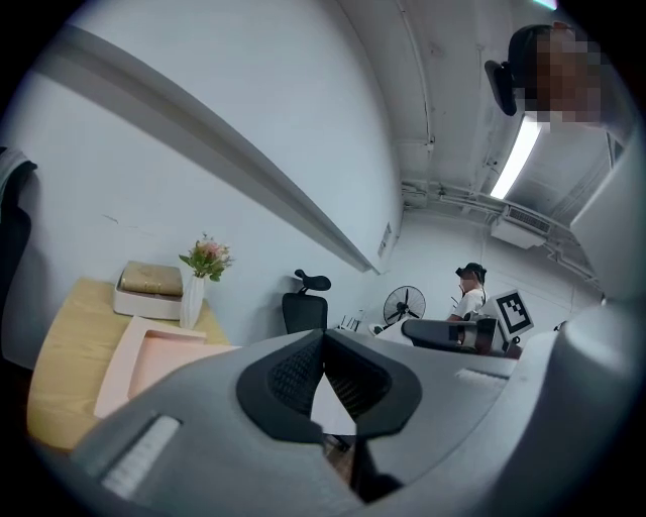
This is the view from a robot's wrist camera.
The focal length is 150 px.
In camera coordinates, pixel x=462, y=250 has a depth of 2.7 m.
Between pixel x=345, y=304 and pixel x=354, y=309, the one that comes first in depth is pixel x=345, y=304.
The estimated depth of pixel x=419, y=277 from the camera is 2.9 m.
Pixel x=215, y=143 and pixel x=401, y=260 are 3.5 m apart.
